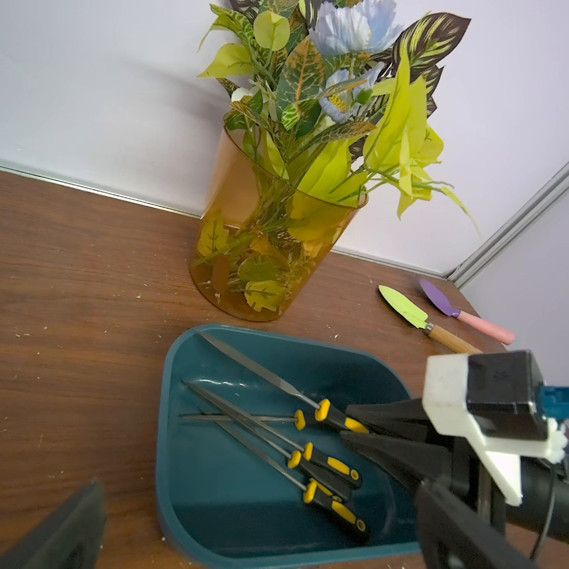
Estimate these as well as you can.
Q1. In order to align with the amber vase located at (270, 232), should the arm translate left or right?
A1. Right

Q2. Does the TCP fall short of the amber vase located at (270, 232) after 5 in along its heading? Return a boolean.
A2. True

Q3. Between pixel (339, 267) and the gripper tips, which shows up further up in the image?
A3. Pixel (339, 267)

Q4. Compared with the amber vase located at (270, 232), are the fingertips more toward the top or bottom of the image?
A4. Bottom

